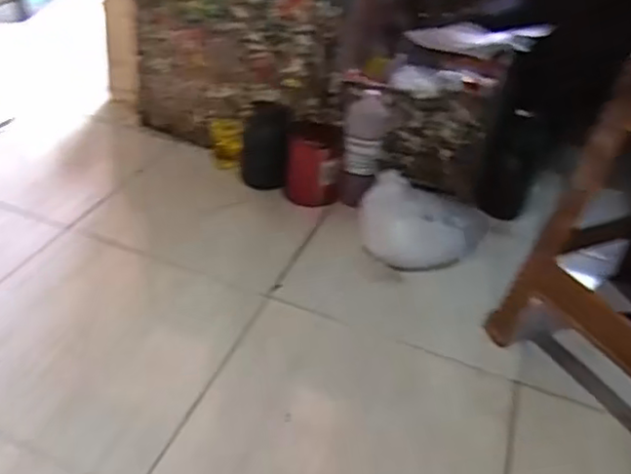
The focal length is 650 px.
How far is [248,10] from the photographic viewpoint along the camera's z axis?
1.246m

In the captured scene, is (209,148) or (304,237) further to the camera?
(209,148)

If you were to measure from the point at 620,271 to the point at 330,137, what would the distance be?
58.4 cm

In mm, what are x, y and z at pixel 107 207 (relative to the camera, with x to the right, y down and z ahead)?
(-414, -59, 1269)

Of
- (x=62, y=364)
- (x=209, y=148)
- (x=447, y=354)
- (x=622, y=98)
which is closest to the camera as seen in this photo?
(x=622, y=98)

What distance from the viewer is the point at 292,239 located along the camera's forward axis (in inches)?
48.76

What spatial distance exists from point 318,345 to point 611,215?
610 mm

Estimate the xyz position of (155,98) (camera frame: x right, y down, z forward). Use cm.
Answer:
(-36.1, -31.2, 143.1)

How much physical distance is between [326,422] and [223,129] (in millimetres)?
747

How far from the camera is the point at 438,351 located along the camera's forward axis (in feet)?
3.401

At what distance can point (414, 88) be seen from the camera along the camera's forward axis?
125.0 cm

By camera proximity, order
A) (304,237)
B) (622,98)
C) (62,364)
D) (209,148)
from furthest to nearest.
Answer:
(209,148), (304,237), (62,364), (622,98)

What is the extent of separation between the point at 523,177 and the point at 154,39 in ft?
2.724

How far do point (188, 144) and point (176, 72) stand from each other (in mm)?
164

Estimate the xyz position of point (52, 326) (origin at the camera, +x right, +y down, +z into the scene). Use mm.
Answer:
(-406, 137, 987)

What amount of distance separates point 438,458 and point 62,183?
2.974 feet

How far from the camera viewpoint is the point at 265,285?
1.149 metres

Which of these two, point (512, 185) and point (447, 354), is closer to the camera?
point (447, 354)

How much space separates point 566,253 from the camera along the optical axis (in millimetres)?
1288

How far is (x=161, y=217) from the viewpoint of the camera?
127.2cm

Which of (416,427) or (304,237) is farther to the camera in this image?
(304,237)

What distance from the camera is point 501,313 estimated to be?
1049 millimetres

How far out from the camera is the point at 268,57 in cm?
128.6
